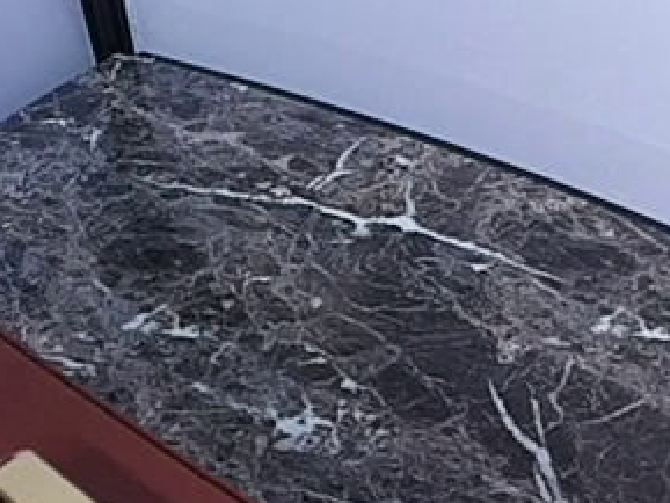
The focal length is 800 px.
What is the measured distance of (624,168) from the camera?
0.492 m

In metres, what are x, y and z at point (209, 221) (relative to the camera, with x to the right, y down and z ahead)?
(-0.077, -0.019, 0.487)

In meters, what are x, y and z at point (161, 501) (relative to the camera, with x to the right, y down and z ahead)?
(-0.021, 0.031, 0.093)

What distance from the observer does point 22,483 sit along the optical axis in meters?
0.084

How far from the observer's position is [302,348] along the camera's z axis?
399 mm

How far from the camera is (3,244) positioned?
1.581 feet

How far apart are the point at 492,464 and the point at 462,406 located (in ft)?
0.118

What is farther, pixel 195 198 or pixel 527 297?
pixel 195 198

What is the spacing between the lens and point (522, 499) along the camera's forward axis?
0.326 m

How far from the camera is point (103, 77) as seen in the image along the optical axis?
660mm

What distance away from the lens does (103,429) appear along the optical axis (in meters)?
0.104

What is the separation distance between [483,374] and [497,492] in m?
0.068

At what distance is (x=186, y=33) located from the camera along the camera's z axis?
682mm

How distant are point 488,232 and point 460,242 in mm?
19

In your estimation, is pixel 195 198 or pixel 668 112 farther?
pixel 195 198

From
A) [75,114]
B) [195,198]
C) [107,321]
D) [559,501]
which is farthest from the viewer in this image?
[75,114]

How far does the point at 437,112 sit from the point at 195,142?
0.174m

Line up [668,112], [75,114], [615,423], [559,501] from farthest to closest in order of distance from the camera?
[75,114]
[668,112]
[615,423]
[559,501]

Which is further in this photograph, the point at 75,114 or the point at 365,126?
the point at 75,114

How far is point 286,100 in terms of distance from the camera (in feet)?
1.980

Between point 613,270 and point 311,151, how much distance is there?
0.711 ft

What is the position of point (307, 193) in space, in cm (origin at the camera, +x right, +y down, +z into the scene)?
(-1.8, -3.7, 50.5)

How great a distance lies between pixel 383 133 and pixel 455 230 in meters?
0.119
